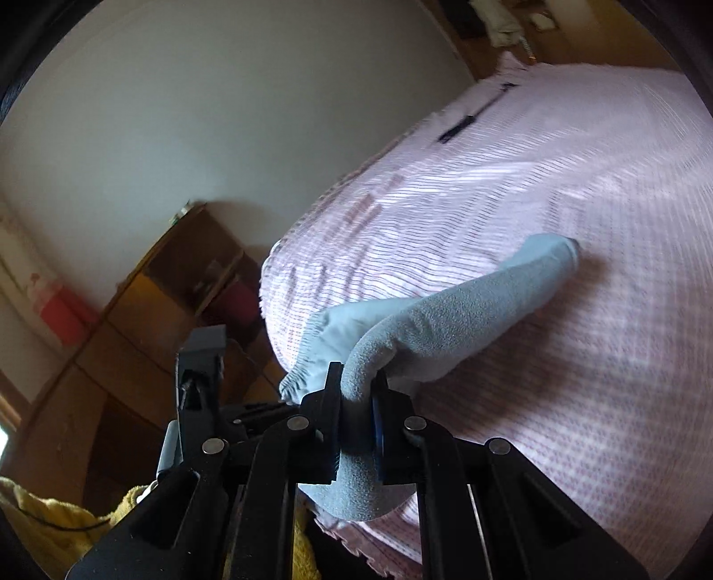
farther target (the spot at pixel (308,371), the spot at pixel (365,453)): The spot at pixel (308,371).
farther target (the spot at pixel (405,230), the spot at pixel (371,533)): The spot at pixel (405,230).
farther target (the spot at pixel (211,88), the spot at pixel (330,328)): The spot at pixel (211,88).
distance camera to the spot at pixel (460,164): 407 mm.
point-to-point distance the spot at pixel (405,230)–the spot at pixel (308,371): 232 mm.
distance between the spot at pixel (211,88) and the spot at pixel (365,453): 1858 mm.
